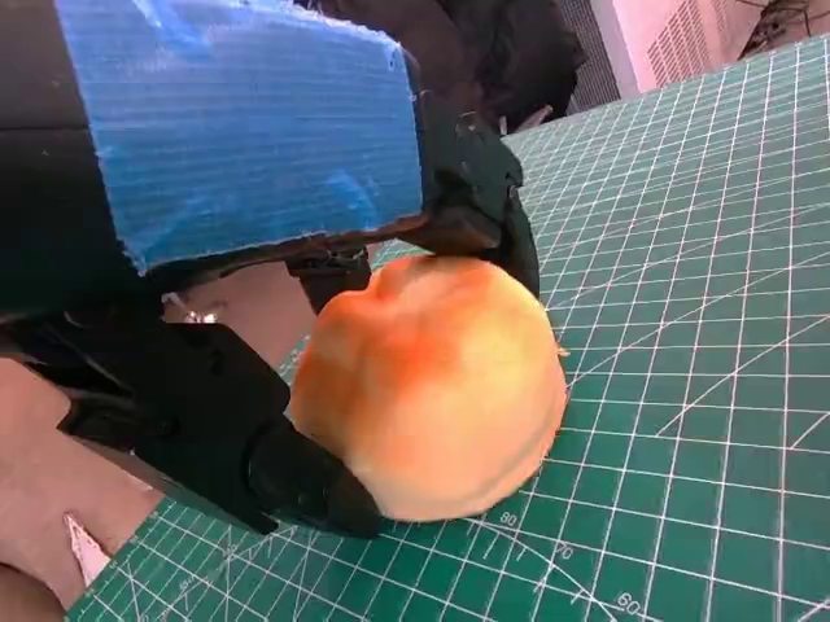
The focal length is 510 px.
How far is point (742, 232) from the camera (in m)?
0.151
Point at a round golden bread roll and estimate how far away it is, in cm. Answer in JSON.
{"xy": [431, 379], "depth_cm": 10.0}
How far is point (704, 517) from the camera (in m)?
0.095
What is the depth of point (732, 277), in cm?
13.9
